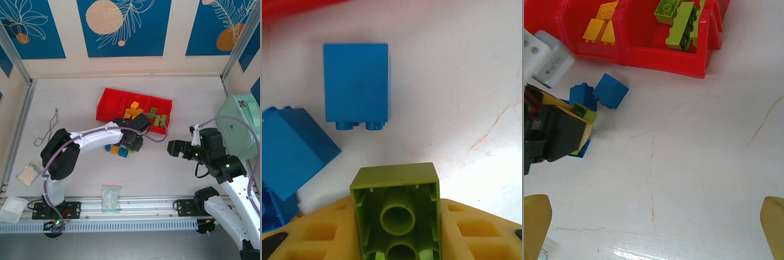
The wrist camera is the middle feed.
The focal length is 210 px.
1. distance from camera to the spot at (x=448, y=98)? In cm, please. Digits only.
13.5
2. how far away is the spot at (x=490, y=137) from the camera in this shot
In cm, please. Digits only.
13.7
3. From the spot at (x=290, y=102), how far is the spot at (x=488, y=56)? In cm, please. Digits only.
12.9
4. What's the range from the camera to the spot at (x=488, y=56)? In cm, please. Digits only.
13.0
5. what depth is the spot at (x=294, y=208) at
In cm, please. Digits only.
13.9
